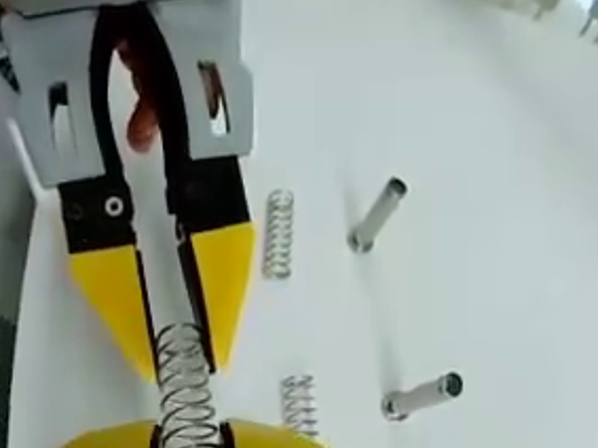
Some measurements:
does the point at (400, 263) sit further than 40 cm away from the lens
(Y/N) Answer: N
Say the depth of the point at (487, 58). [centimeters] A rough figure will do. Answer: around 46 cm
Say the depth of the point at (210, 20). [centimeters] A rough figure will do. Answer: around 14 cm
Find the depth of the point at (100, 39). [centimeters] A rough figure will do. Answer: around 13 cm
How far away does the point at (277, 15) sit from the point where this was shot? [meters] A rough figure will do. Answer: around 0.40 m
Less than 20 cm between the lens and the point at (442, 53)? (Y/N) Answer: N
